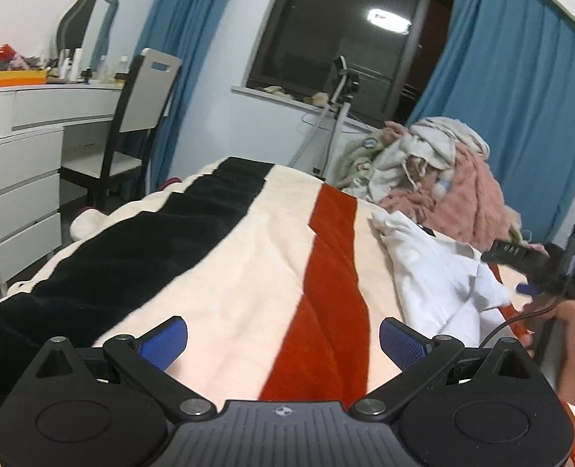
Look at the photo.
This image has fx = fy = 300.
Input: Checking: how far is pixel (360,315) from my camera right now? Measure in m. Leave out the unit.
Output: 0.30
Input: Tell me if pixel (361,169) is nearer to the camera than 0.59 metres. (yes/no)
Output: no
Input: Which sits in front relative to the camera, pixel (135,114) or pixel (313,140)?
Output: pixel (135,114)
Input: Pixel (380,11) is how far from the camera? Measure in m. Leave out the unit.
Output: 1.41
Input: Work out how far pixel (361,169) is from pixel (360,315). Measure in m. Leave out the unit.
Output: 1.21
Input: I want to know how far pixel (305,349) is from the camera. Measure in m. Leave out the unit.
Output: 0.23
